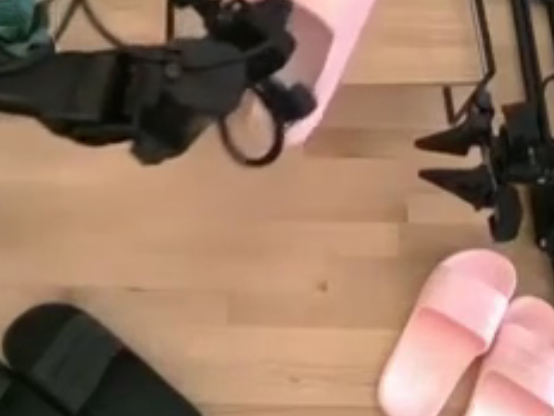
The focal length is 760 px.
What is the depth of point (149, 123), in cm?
65.2
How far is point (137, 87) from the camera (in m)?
0.623
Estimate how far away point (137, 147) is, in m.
0.675
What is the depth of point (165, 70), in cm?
57.2
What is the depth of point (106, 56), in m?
0.641
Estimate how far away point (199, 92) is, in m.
0.570
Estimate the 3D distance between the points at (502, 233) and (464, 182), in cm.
6.9
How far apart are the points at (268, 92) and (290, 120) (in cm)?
3.4
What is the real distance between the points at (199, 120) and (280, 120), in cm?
15.0
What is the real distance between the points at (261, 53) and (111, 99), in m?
0.131
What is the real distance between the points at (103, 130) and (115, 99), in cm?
3.1
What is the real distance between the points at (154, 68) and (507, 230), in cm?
47.7
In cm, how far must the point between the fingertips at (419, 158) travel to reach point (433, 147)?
3.0
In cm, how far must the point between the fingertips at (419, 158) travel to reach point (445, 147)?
4.3
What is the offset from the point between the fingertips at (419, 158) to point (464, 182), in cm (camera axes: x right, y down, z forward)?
4.5, 2.5, -2.7
